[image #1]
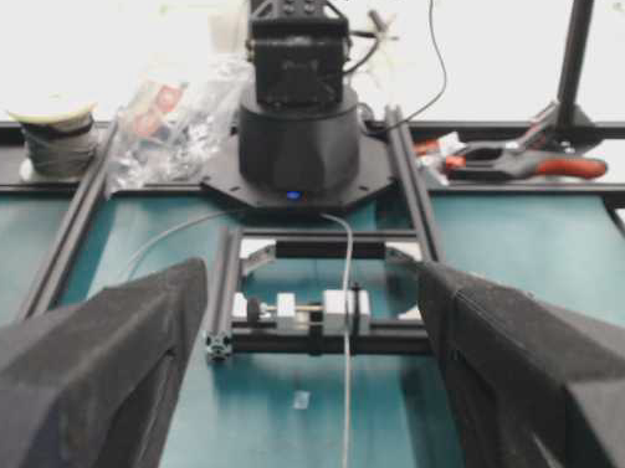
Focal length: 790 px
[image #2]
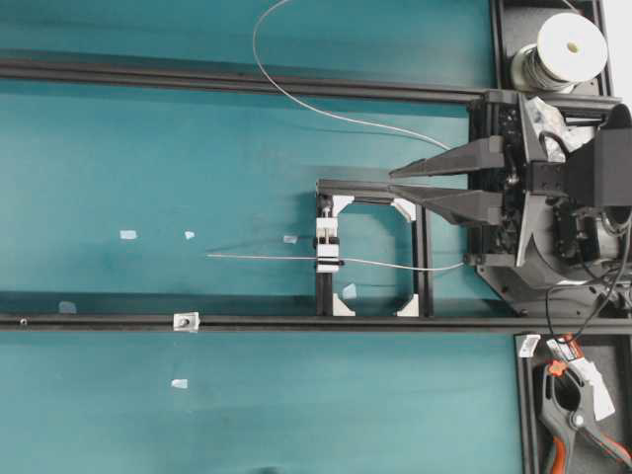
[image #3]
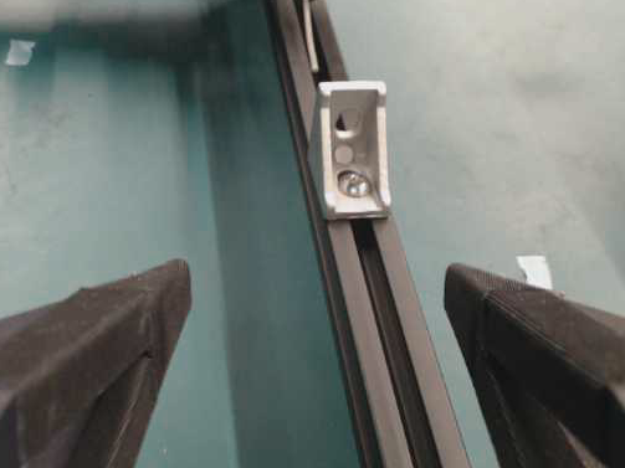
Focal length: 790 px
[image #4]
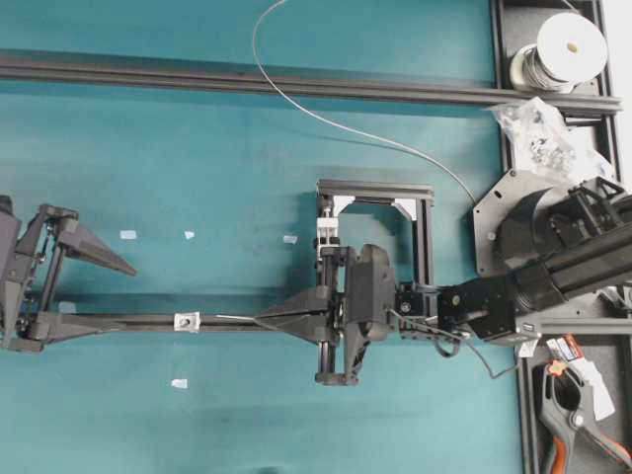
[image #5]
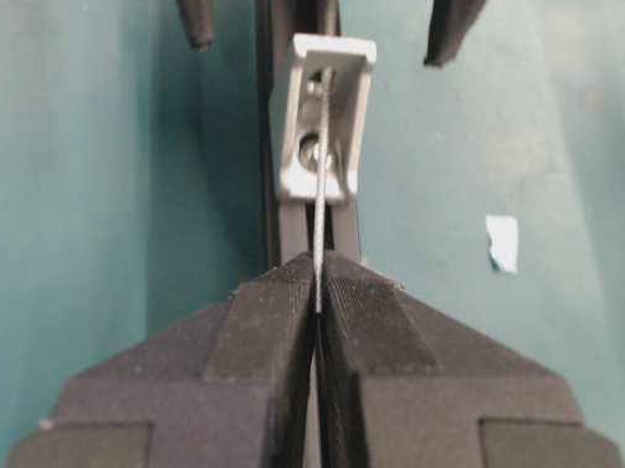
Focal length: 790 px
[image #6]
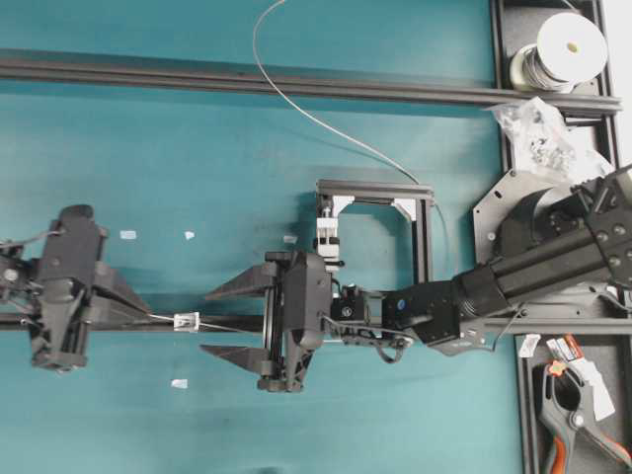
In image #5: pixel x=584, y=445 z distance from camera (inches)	2.4
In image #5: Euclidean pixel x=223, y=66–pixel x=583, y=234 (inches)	4.8
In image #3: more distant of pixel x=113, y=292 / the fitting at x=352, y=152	fitting at x=352, y=152
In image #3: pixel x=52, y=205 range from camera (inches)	10.4
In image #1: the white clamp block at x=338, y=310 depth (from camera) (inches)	21.6
